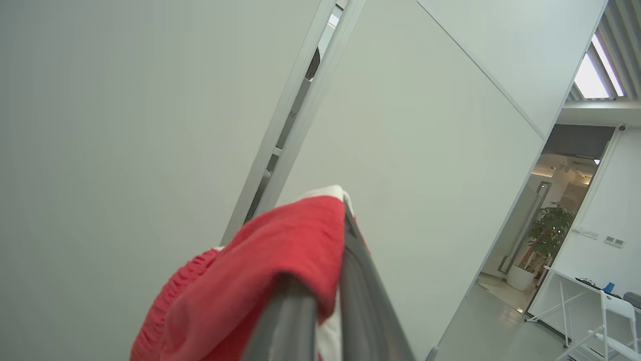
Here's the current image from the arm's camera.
Estimate depth: pixel column 222, row 103. (Unit: millimeters) Roughly is fine.
Answer:
504
What distance is pixel column 241, row 70 from the camera at? (Unit: millimeters) Roughly is fine.
Answer:
502
Who is nearer to the camera, pixel column 296, row 56 or pixel column 515, row 138?
Answer:
pixel column 296, row 56
Could you estimate how far pixel column 105, row 183 is from the camera? (Unit: millimeters) Roughly is fine.
Answer:
456
I'm trying to figure out if pixel column 582, row 44 or pixel column 332, row 154 is closer to the camera. Which?
Answer:
pixel column 332, row 154
Distance, pixel column 332, row 154 to pixel column 222, row 103? (Unit: millimeters) Roughly is fine.
Answer:
282
